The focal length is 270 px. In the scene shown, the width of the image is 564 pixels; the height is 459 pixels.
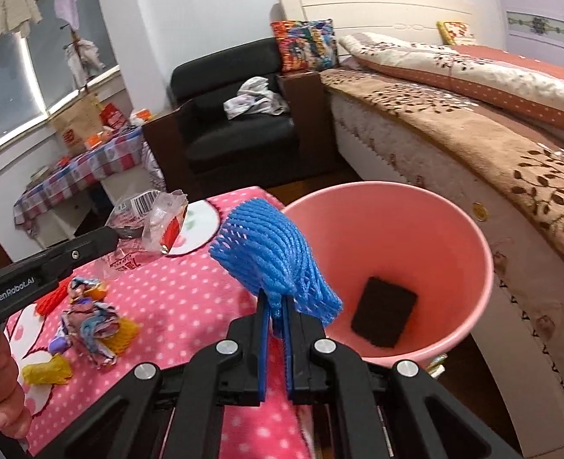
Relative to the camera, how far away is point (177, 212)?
160 mm

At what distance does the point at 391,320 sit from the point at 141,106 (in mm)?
1930

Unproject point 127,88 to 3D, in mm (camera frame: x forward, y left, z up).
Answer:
(1436, 1081, 991)

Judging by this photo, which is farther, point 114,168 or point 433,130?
point 114,168

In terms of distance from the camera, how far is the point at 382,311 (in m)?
0.35

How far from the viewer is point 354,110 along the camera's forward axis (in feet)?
2.96

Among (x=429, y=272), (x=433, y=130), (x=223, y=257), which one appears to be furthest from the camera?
(x=433, y=130)

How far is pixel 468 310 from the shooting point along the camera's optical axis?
17.4 cm

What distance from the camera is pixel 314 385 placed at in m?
0.06

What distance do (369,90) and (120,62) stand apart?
5.415ft

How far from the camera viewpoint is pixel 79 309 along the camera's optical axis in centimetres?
21.3

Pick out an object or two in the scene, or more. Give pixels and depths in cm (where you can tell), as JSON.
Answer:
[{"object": "yellow wrapper", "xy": [46, 370]}, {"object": "pink bucket", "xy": [466, 238], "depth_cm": 21.3}, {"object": "blue foam fruit net", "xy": [274, 256]}]

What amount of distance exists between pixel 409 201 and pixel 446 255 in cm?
7.5

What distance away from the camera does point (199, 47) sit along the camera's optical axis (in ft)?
4.73

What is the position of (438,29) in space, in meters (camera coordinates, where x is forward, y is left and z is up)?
(1.321, -1.217, 1.531)

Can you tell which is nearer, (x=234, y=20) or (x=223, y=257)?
(x=223, y=257)

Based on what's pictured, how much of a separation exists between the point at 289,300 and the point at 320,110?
1.21 m

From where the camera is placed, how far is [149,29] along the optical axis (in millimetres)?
1250
